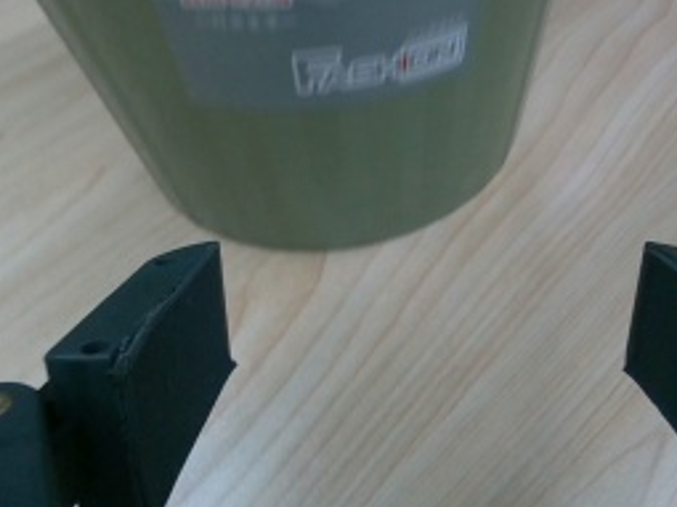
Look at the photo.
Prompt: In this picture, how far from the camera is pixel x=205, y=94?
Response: Pixel x=205, y=94 has a depth from the camera of 15.8 centimetres.

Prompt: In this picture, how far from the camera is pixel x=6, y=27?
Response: From the viewpoint of this photo, pixel x=6, y=27 is 34.9 centimetres away.

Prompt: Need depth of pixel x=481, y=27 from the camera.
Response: Pixel x=481, y=27 appears at a camera distance of 15.8 centimetres.

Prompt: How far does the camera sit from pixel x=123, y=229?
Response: From the viewpoint of this photo, pixel x=123, y=229 is 23.2 centimetres away.

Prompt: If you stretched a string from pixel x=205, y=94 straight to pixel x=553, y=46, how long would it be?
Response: A string stretched from pixel x=205, y=94 to pixel x=553, y=46 would measure 19.7 centimetres.

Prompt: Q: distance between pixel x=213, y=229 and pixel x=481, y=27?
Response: distance from pixel x=213, y=229 to pixel x=481, y=27 is roughly 11.9 centimetres

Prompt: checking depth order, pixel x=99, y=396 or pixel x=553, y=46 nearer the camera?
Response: Of pixel x=99, y=396 and pixel x=553, y=46, the one in front from the camera's view is pixel x=99, y=396.

